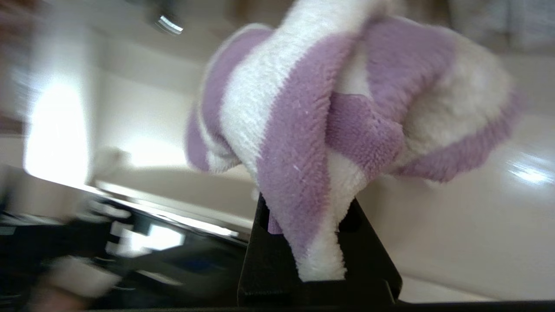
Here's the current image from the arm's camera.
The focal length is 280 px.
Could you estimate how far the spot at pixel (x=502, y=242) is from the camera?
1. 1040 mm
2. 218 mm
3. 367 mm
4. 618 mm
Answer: 3. 367 mm
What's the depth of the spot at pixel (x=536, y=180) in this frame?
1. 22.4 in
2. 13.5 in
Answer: 2. 13.5 in
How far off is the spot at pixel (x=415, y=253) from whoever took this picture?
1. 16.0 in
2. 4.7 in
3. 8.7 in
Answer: 1. 16.0 in
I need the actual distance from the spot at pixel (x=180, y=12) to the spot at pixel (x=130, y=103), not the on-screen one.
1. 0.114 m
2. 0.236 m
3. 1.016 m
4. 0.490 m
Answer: 2. 0.236 m
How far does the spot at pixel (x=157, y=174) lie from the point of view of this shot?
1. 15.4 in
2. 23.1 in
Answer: 2. 23.1 in
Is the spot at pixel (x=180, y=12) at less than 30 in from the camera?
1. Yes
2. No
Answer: 1. Yes
